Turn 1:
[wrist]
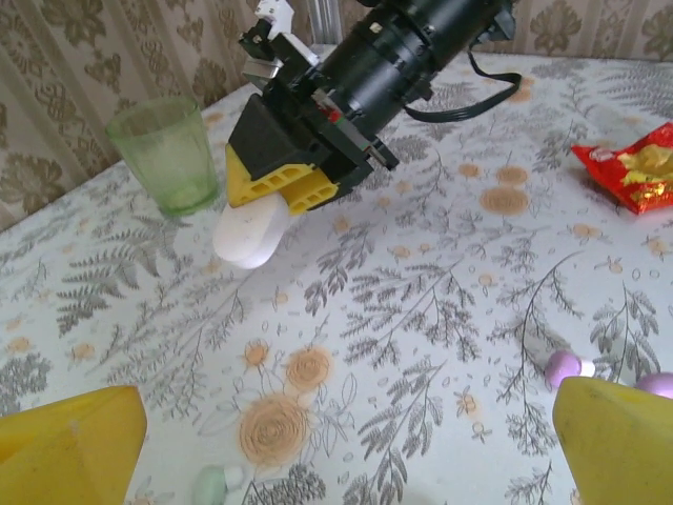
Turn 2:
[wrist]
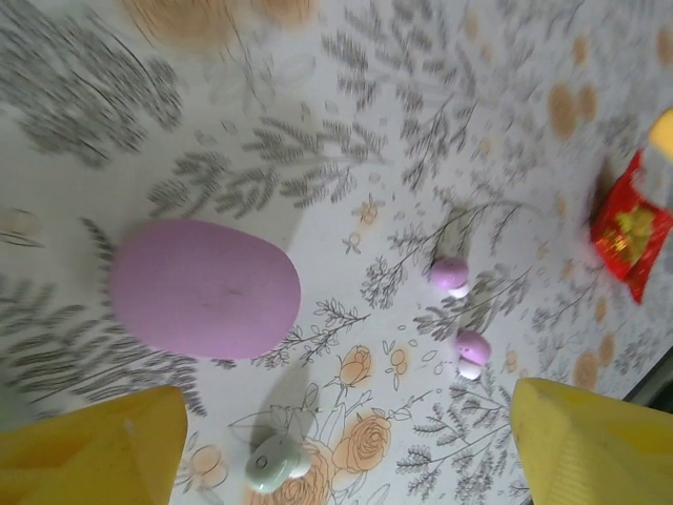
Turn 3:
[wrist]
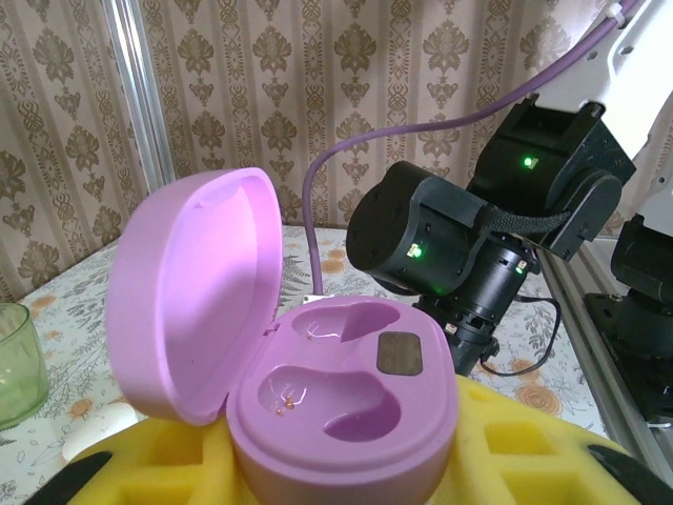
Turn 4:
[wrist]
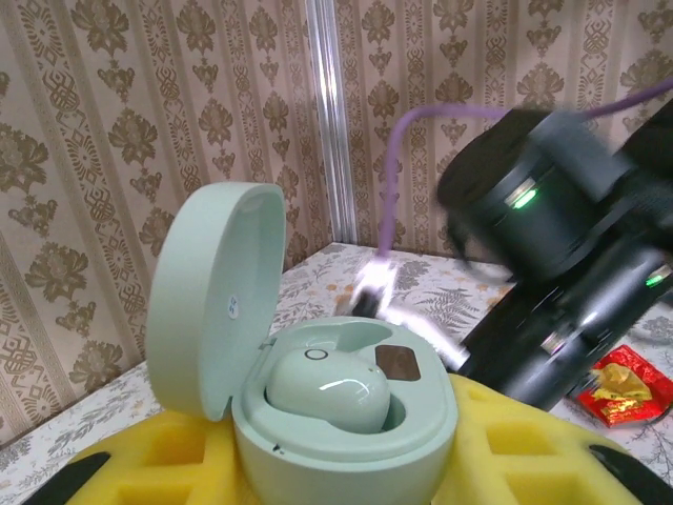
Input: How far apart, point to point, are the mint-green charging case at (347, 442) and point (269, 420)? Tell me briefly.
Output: Straight line: 1.3 cm.
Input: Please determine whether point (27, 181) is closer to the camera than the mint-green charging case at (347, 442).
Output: No.
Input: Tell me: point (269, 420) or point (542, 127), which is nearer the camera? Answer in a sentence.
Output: Point (269, 420) is nearer the lens.
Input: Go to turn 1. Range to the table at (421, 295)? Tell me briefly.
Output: Maybe 29.1 cm.
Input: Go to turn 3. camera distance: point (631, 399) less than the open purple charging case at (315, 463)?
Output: No.
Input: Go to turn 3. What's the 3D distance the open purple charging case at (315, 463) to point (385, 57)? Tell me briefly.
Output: Estimated: 68.0 cm.
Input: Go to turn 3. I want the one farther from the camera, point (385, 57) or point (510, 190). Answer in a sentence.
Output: I think point (385, 57).
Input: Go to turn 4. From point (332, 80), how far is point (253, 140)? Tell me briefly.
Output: roughly 23.2 cm
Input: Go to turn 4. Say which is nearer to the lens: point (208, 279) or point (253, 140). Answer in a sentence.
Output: Point (208, 279) sits closer.
